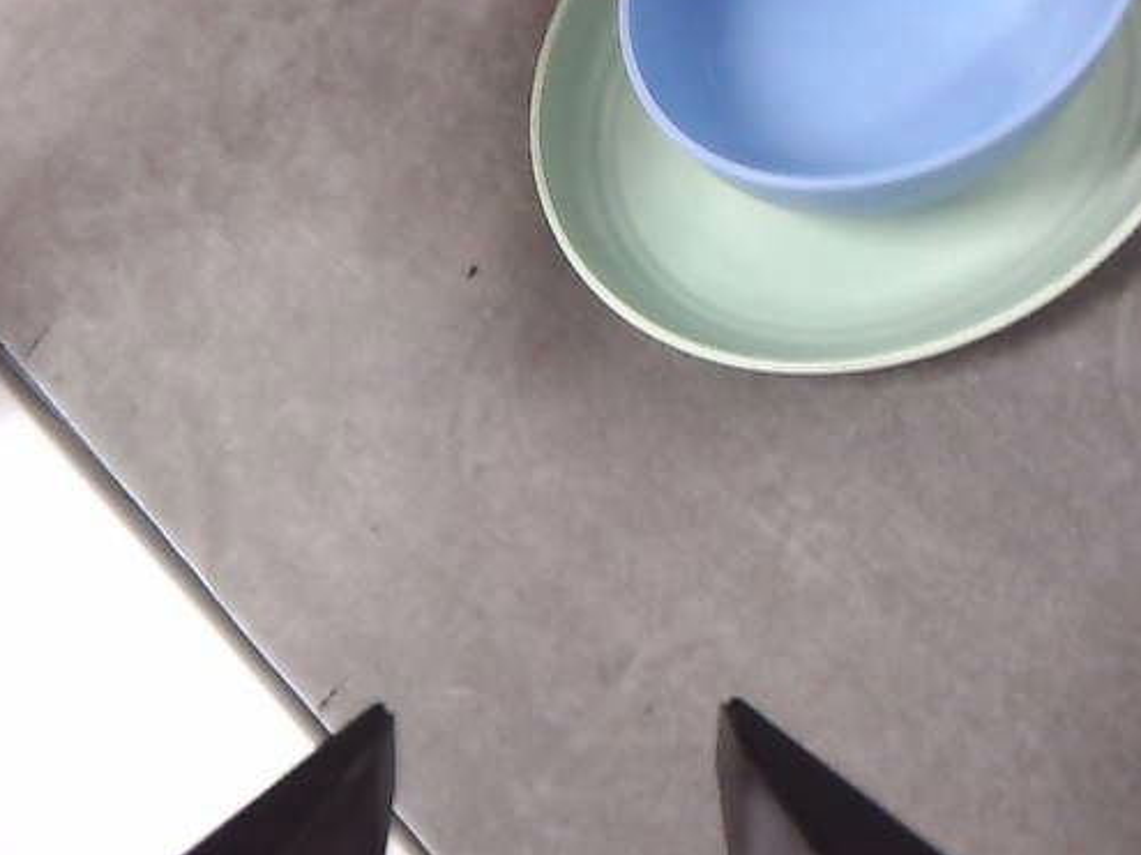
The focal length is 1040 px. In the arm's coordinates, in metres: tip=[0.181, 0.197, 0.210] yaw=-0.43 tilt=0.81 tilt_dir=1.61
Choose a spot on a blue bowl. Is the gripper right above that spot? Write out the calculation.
Blue bowl: pixel (842, 74)
Where the gripper would land: (842, 801)
Gap right in the picture ~ 0.021 m
Gap up in the picture ~ 0.220 m
Picture right, in the arm's axes = (cos(yaw), sin(yaw)) = (cos(-0.43), sin(-0.43)) = (0.909, -0.417)
Picture up, in the arm's axes = (-sin(yaw), cos(yaw)) = (0.417, 0.909)
Move = gap right * picture right + gap up * picture up = 0.021 * (0.909, -0.417) + 0.220 * (0.417, 0.909) = (0.111, 0.191) m
Goal = tip + move = (0.181, 0.197) + (0.111, 0.191) = (0.292, 0.388) m
Length of the move = sqrt(0.111**2 + 0.191**2) = 0.221 m
Lined up (within 0.02 m)? 0.221 >= 0.02, so no
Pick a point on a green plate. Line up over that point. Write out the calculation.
Green plate: pixel (741, 282)
Where the gripper would land: (842, 801)
Gap right in the picture ~ -0.016 m
Gap up in the picture ~ 0.157 m
Picture right, in the arm's axes = (cos(yaw), sin(yaw)) = (cos(-0.43), sin(-0.43)) = (0.909, -0.417)
Picture up, in the arm's axes = (-sin(yaw), cos(yaw)) = (0.417, 0.909)
Move = gap right * picture right + gap up * picture up = -0.016 * (0.909, -0.417) + 0.157 * (0.417, 0.909) = (0.051, 0.149) m
Goal = tip + move = (0.181, 0.197) + (0.051, 0.149) = (0.232, 0.346) m
Length of the move = sqrt(0.051**2 + 0.149**2) = 0.157 m
Lined up already (within 0.02 m)? 0.157 >= 0.02, so no
